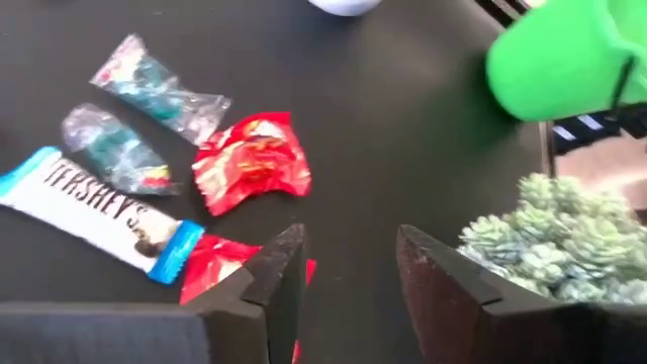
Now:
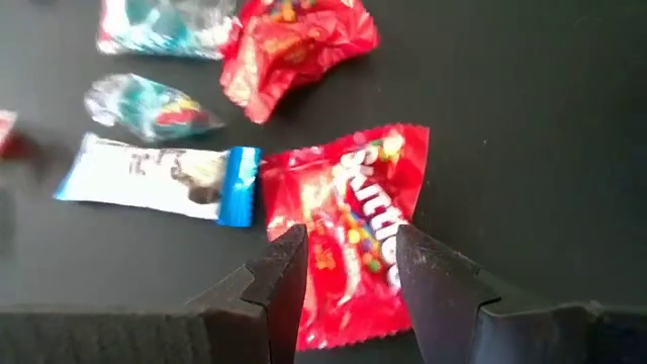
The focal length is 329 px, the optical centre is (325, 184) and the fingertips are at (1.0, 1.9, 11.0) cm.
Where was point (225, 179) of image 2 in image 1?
[169, 242]
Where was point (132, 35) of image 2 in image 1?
[134, 92]
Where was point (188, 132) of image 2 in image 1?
[153, 194]
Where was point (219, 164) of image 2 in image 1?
[171, 230]
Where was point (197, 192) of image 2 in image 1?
[143, 245]
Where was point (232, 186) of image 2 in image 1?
[171, 249]
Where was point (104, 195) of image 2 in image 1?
[48, 215]
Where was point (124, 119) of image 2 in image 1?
[97, 155]
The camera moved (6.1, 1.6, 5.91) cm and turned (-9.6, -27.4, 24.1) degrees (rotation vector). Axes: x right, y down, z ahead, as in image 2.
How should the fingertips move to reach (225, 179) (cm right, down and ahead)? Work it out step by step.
Match in image 1: (169, 242)
Lens distortion: small
Corrected for the turn = (169, 242) rotated by (9.6, 27.4, -24.1) degrees = (356, 206)
Disparity in x = 356 - 225 = 131 px
Pixels from centre = 356 - 325 = 31 px
Depth = (focal length * move right - pixels from centre * move ahead) / disparity = (329 * 6.1 - 31 * 5.91) / 131 = (2006.9 - 183.21) / 131 = 1823.69 / 131 = 13.9 cm
Right of the camera = (x - centre x) * depth / focal length = (225 - 325) * 13.9 / 329 = -4.2 cm
Down from the camera = (y - centre y) * depth / focal length = (179 - 184) * 13.9 / 329 = -0.2 cm
From the fingertips = (right, down, depth) - fingertips = (-4.2, -0.2, 13.9) - (1.0, 1.9, 11.0) = (-5.2, -2.1, 2.9) cm
Is that point where the fingertips would close? no
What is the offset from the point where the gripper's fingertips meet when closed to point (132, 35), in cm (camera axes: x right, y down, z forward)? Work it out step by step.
Match in image 1: (134, 92)
Lens distortion: small
Corrected for the turn = (134, 92) rotated by (9.6, 27.4, -24.1) degrees = (274, 97)
Disparity in x = 274 - 132 = 142 px
Pixels from centre = 274 - 325 = -51 px
Depth = (focal length * move right - pixels from centre * move ahead) / disparity = (329 * 6.1 - (-51) * 5.91) / 142 = (2006.9 - (-301.41)) / 142 = 2308.31 / 142 = 16.3 cm
Right of the camera ~ -9.7 cm
Down from the camera ~ -7.5 cm
From the fingertips = (right, down, depth) - fingertips = (-9.7, -7.5, 16.3) - (1.0, 1.9, 11.0) = (-10.7, -9.4, 5.3) cm
Is that point where the fingertips would close? no
